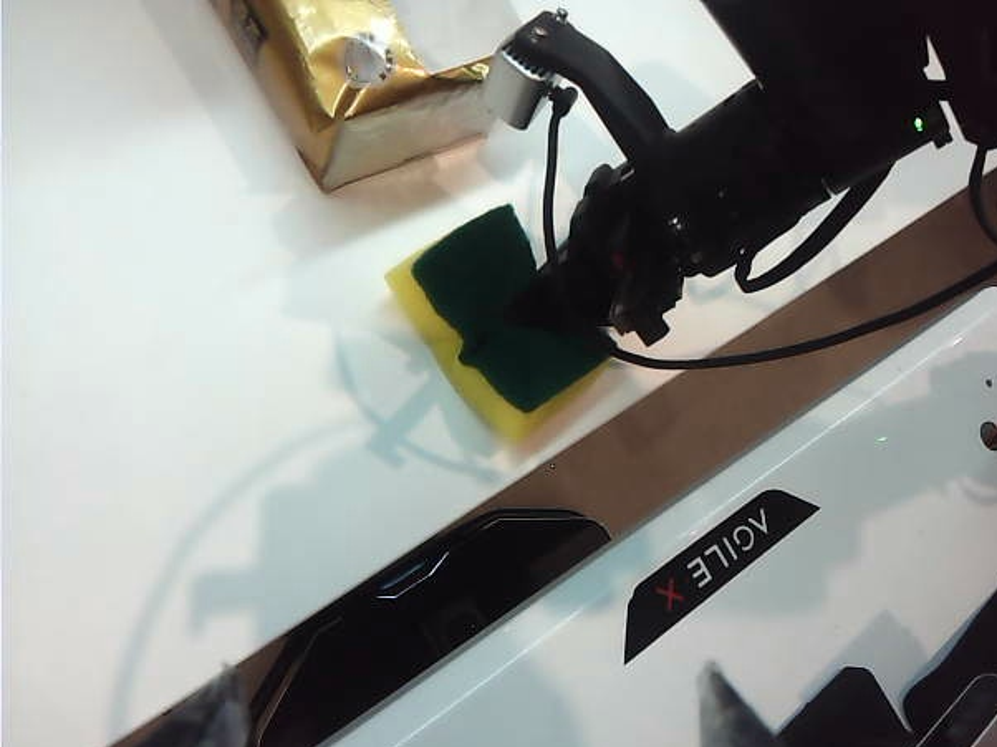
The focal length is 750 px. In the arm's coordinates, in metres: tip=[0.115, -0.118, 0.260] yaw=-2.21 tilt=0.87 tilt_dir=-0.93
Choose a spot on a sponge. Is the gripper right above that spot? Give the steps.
Sponge: at (517, 373)
Going straight down, the gripper lands at: (324, 655)
Error right in the image ≈ 0.069 m
Error up in the image ≈ 0.125 m
Image right, in the arm's axes = (cos(yaw), sin(yaw)) = (cos(-2.21), sin(-2.21)) = (-0.597, -0.803)
Image up, in the arm's axes = (-sin(yaw), cos(yaw)) = (0.803, -0.597)
Move = error right * image right + error up * image up = 0.069 * (-0.597, -0.803) + 0.125 * (0.803, -0.597) = (0.059, -0.130) m
New position = tip + move = (0.115, -0.118) + (0.059, -0.130) = (0.174, -0.248) m
Length of the move = sqrt(0.059^2 + (-0.130)^2) = 0.143 m
Lined up (within 0.02 m)? 0.143 >= 0.02, so no
